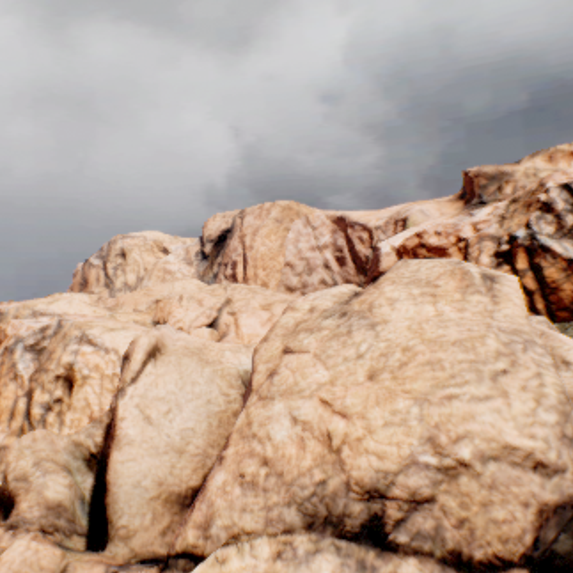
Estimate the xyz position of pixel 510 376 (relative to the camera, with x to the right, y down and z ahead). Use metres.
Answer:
(1.43, 0.58, 3.90)

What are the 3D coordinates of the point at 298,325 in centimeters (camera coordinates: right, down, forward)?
(9, 34, 521)

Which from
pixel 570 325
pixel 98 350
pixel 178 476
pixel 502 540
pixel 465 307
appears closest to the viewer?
pixel 502 540

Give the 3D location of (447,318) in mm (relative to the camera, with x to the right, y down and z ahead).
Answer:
(1189, 227, 4424)

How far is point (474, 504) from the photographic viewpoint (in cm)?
354

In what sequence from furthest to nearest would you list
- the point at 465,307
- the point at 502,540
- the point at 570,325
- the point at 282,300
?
the point at 282,300 > the point at 570,325 > the point at 465,307 > the point at 502,540

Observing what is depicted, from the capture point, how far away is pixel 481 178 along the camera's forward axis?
80879 mm

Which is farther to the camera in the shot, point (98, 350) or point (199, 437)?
point (98, 350)

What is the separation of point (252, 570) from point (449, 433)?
1513 mm

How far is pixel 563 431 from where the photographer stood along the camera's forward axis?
11.9 feet

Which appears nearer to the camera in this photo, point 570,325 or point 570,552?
point 570,552

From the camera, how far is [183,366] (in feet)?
24.5

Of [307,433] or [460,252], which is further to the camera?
[460,252]

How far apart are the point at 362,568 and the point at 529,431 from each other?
51.3 inches

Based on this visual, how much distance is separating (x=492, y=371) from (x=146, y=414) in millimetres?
4274

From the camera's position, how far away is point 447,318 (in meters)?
4.42

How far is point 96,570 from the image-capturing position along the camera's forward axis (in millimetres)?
5481

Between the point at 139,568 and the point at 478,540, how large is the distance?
345cm

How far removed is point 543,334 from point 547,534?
2842mm

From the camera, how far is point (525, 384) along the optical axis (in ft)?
12.6

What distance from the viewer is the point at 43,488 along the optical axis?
7.61 m

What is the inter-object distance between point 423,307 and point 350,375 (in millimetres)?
833

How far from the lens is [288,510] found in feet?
12.8
